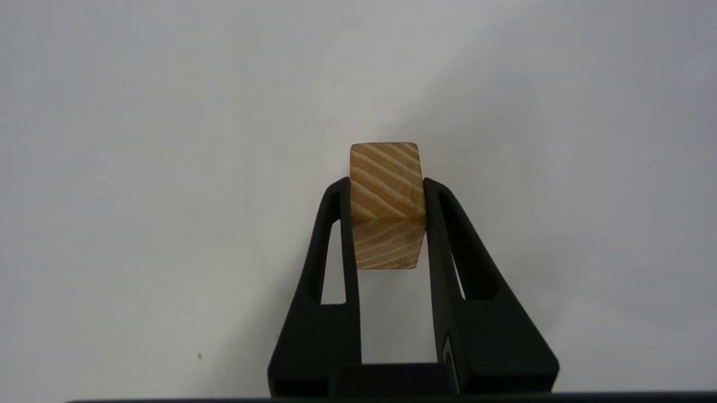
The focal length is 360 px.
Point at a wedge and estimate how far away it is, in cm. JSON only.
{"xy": [386, 204], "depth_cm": 11.9}
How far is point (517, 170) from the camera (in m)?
0.151
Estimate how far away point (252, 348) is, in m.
0.164
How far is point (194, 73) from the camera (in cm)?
15.2
